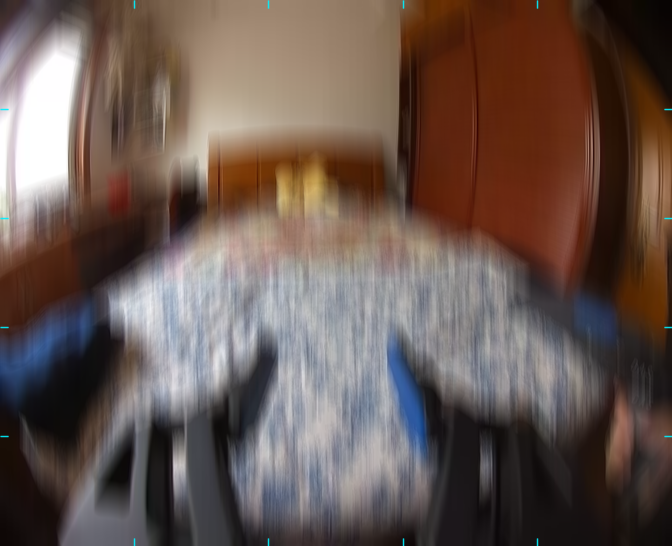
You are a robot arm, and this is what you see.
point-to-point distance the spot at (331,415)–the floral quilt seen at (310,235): 3.4 ft
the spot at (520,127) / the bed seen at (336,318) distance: 3.7 ft
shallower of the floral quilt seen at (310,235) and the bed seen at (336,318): The bed
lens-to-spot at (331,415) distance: 1.1 ft
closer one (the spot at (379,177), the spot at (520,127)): The spot at (520,127)
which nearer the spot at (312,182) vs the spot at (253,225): The spot at (253,225)
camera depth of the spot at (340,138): 6.4 ft
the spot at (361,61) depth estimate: 5.5 ft
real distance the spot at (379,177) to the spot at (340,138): 1.6 ft
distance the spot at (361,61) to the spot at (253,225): 5.9 ft
